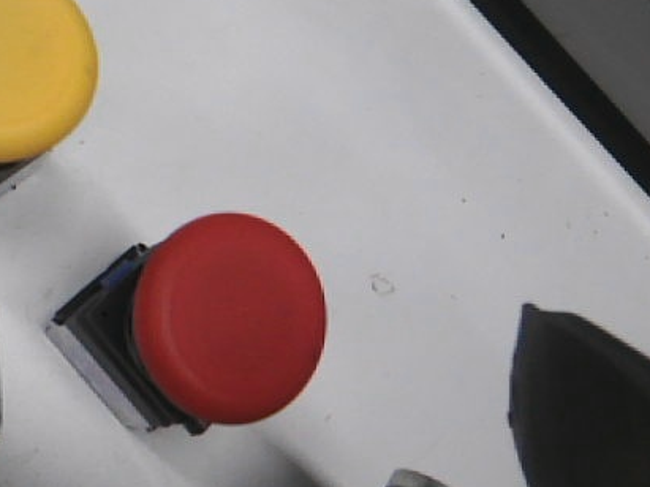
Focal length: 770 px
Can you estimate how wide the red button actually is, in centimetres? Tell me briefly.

For the red button, the width is 3.7 centimetres.

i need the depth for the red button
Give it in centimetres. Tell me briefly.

The red button appears at a camera distance of 14.1 centimetres.

